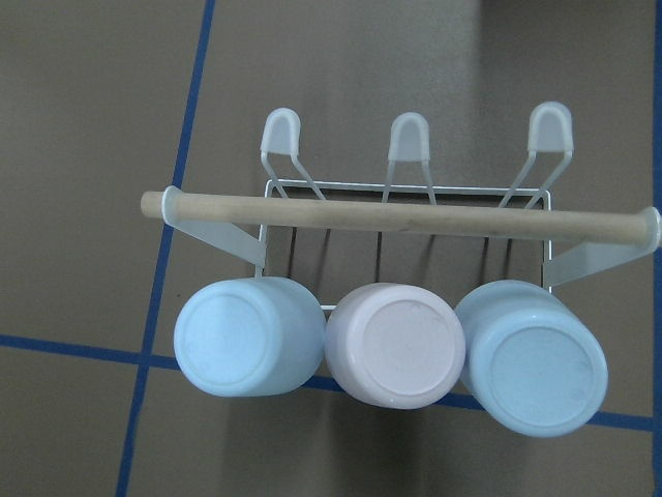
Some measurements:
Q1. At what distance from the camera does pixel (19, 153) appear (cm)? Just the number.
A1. 46.5

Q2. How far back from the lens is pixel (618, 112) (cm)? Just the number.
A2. 38.6

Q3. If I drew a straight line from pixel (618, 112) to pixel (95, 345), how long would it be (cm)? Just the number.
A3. 47.9

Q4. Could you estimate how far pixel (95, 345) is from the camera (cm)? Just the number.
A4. 41.6

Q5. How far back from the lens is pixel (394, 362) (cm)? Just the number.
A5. 22.2

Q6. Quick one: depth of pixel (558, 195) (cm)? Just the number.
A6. 38.2

